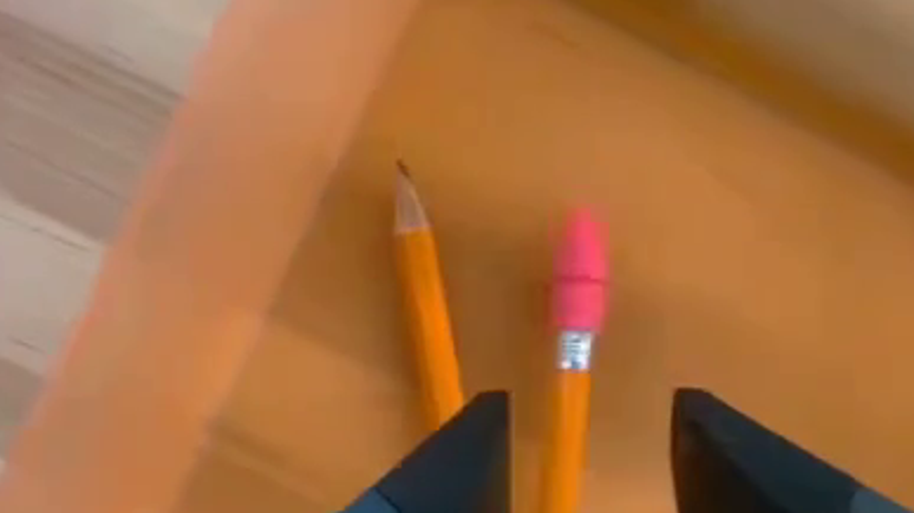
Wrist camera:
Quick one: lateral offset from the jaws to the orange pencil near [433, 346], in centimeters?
3.0 centimeters to the left
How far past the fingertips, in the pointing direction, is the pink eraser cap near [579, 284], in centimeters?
4.9 centimeters
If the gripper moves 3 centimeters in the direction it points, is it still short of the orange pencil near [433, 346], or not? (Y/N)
Y
